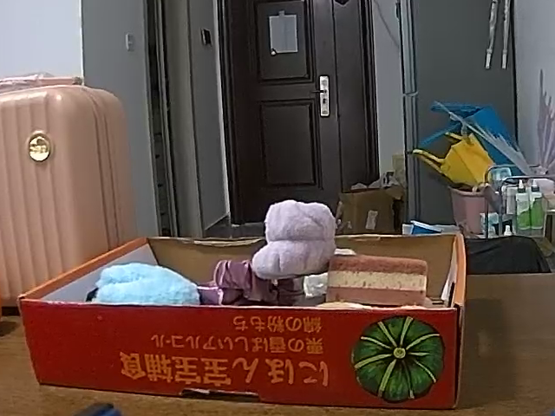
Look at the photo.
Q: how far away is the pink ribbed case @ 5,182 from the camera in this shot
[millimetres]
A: About 599 millimetres
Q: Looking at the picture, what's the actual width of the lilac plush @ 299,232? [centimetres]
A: About 4.8 centimetres
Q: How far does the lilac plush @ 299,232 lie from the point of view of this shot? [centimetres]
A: About 44.0 centimetres
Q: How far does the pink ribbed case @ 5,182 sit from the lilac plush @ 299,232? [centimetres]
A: About 35.8 centimetres
